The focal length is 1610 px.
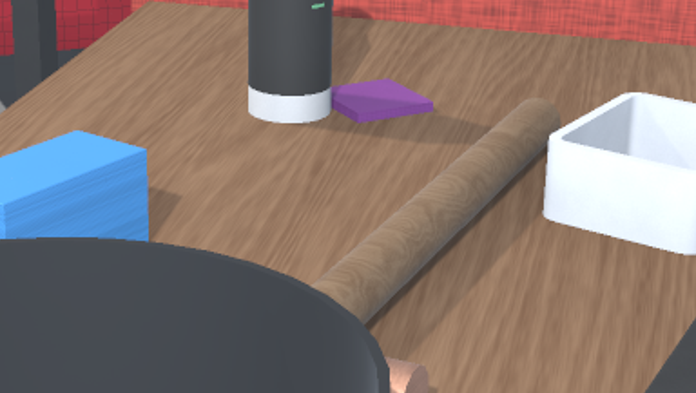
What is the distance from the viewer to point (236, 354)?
45.4 cm

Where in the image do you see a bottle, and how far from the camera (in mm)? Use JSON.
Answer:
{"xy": [290, 6], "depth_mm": 833}

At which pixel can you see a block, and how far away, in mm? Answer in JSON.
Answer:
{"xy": [48, 194], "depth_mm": 638}

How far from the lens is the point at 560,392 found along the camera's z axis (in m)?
0.581

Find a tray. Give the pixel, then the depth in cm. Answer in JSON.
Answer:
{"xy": [655, 189], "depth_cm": 70.1}

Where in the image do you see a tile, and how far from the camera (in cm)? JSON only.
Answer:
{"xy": [377, 100], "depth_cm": 87.8}

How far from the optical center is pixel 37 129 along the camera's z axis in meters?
0.835

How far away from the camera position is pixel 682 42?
1021mm

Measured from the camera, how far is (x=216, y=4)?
1076mm

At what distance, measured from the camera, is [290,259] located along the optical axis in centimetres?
68.7
